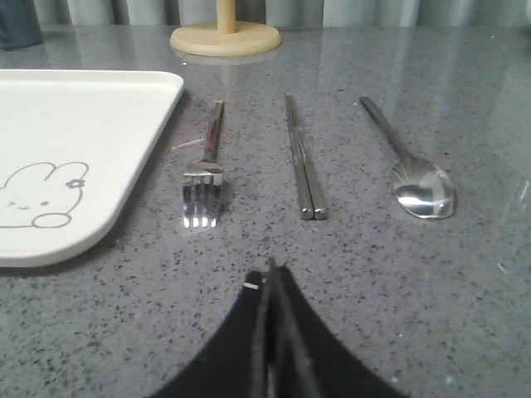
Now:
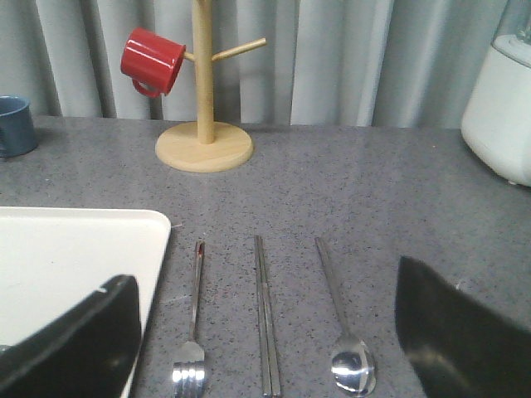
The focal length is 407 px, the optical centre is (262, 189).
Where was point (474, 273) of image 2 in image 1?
out of view
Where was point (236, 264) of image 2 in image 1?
[263, 117]
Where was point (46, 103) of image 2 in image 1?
[55, 16]
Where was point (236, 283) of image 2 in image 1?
[263, 130]
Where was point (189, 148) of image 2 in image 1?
[208, 36]
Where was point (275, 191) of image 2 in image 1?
[307, 67]
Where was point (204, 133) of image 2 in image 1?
[224, 24]
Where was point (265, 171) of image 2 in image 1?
[296, 55]
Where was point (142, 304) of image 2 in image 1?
[147, 142]
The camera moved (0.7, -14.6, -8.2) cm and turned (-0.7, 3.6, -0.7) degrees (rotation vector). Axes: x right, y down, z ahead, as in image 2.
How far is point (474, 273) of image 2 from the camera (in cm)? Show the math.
Match in image 1: out of view, so can't triangulate
Depth by eye ≈ 43.7 cm
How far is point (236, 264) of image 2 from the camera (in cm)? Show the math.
Match in image 1: (263, 117)
Lens distortion: small
With the camera's turn undone = (263, 117) rotated by (0.7, -3.6, 0.7) degrees = (238, 112)
Parallax in y = 112 - 264 = -152 px
Pixels from centre = 112 - 189 = -77 px
Depth = (focal length * move down - pixels from centre * move ahead) / parallax = (407 * (-14.6) - (-77) * (-8.2)) / (-152) = (-5942.2 - 631.4) / (-152) = -6573.6 / (-152) = 43.2 cm
